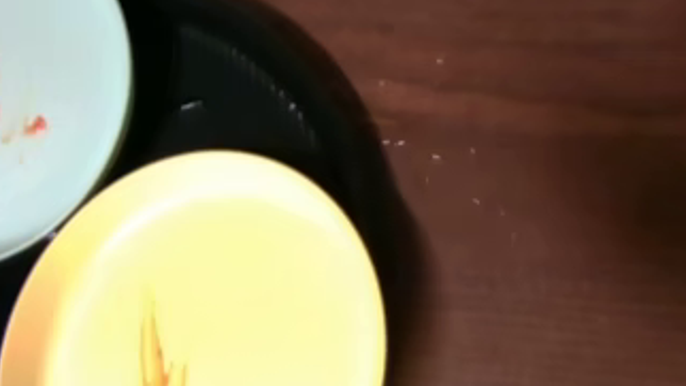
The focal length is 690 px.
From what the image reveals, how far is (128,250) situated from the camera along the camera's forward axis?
0.341m

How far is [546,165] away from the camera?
12.54 inches

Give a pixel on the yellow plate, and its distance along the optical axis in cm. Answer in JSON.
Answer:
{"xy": [197, 359], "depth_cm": 31.8}

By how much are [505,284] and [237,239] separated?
0.407 feet

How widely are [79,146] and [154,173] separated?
55 mm

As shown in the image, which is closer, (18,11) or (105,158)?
(105,158)

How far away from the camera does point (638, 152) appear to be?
0.309 m

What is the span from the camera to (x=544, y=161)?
0.319m

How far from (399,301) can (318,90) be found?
0.362ft

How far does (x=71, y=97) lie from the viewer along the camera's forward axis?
0.372 metres

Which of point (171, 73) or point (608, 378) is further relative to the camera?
point (171, 73)

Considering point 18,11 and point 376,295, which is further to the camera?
point 18,11

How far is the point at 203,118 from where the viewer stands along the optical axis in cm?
36.8

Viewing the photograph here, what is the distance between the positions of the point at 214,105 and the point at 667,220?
22.9cm

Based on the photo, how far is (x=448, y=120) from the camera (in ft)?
1.108

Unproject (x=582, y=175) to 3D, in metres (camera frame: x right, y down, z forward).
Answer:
(0.113, -0.008, 0.312)

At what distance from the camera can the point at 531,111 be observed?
328mm

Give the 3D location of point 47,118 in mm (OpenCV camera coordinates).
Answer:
(-144, -36, 374)
